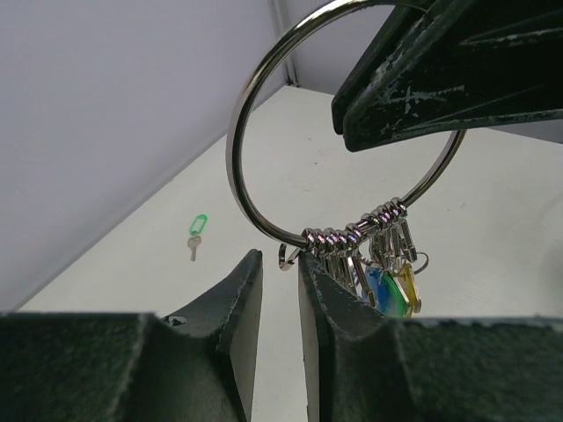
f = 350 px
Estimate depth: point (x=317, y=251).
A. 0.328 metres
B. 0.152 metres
B

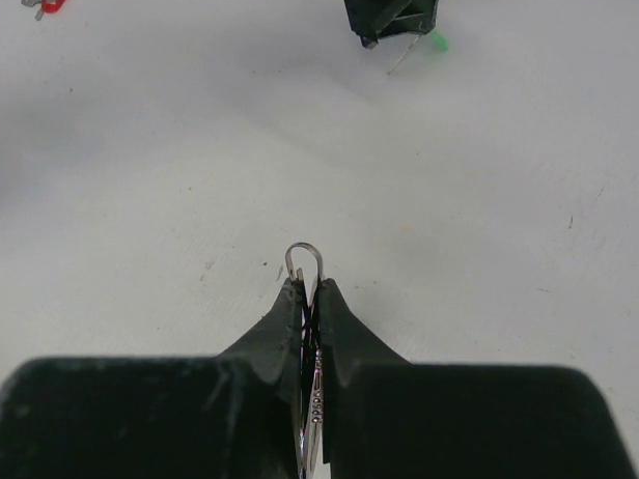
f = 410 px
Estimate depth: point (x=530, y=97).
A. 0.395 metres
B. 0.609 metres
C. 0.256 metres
A

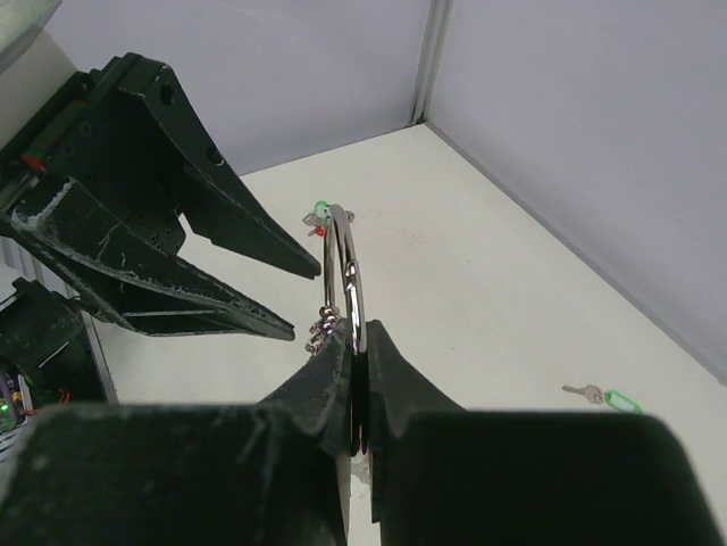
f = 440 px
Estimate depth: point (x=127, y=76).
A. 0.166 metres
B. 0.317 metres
A

